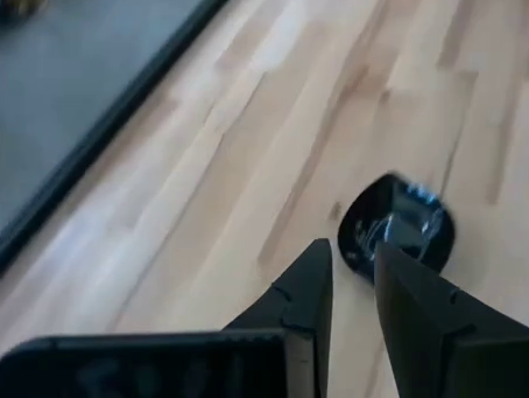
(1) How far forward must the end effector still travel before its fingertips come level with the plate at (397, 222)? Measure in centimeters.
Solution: 15 cm.
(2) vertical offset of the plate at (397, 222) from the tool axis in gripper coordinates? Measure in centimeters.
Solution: 6 cm down.
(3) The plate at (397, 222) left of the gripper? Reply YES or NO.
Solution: NO.
